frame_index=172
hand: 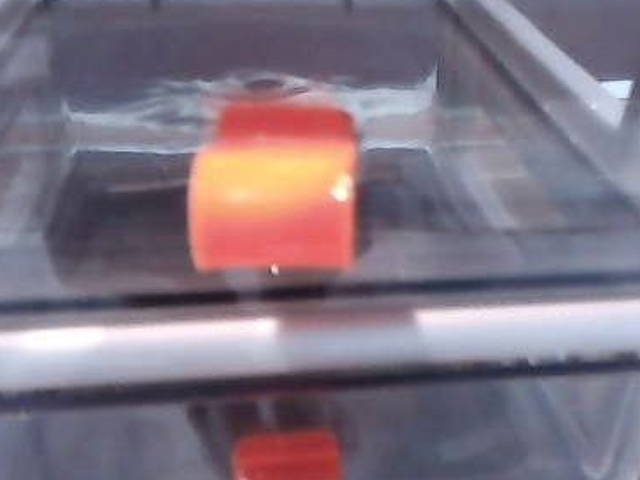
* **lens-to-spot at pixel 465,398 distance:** 11.2 cm
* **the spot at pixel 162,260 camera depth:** 9.9 cm
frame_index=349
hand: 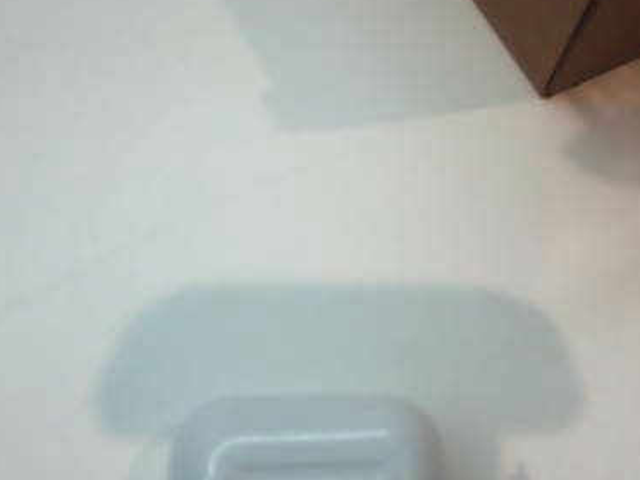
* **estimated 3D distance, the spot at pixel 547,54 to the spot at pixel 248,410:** 9.5 cm
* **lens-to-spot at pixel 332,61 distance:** 17.3 cm
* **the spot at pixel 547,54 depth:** 15.9 cm
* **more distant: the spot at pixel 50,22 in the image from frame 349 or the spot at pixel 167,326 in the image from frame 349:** the spot at pixel 50,22 in the image from frame 349
